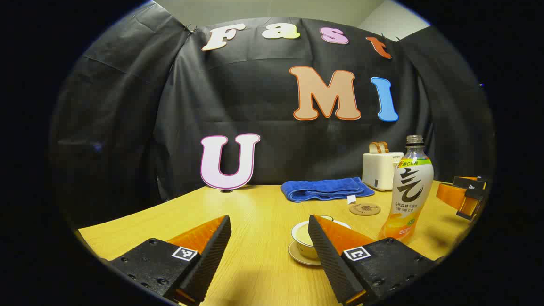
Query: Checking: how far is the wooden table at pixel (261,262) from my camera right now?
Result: About 0.164 m
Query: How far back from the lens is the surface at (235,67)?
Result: About 0.671 m
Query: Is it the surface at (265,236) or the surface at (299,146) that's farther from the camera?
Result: The surface at (299,146)
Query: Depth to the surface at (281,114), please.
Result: About 0.678 m
